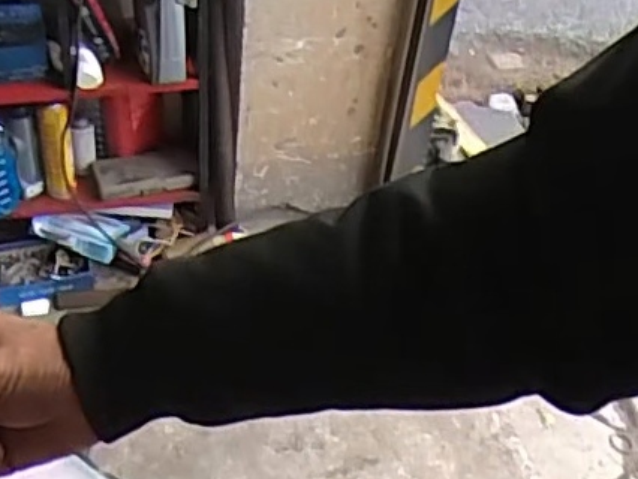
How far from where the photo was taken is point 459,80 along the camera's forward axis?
8.677 ft

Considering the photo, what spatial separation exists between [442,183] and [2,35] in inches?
50.38

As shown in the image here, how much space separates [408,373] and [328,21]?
127.7cm

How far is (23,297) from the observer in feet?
5.667

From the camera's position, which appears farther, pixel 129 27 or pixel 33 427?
pixel 129 27

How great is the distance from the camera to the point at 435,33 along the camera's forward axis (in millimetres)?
1658

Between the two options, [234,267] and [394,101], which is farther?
[394,101]

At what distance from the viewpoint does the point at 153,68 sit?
1622 mm

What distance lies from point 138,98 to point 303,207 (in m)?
0.487

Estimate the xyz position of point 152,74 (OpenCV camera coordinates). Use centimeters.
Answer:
(-32.2, -32.0, 163.7)

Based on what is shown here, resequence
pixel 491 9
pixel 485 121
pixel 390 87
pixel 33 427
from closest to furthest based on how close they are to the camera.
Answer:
pixel 33 427 → pixel 390 87 → pixel 485 121 → pixel 491 9

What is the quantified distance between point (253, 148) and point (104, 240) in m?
0.371

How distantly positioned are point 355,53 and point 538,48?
50.99 inches

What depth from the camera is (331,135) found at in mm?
1839

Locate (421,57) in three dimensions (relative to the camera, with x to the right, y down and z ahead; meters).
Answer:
(0.201, -0.357, 1.690)

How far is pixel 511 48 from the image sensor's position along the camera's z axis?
9.060 ft

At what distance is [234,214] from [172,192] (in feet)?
0.578

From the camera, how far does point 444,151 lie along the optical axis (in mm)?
1984

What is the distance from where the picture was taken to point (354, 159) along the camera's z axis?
190.3 cm

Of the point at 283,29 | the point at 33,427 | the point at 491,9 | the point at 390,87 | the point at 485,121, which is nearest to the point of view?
the point at 33,427

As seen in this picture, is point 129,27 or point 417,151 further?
point 417,151

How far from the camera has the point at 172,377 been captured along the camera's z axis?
0.416 m

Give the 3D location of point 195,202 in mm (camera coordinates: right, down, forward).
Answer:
(-268, -80, 1857)
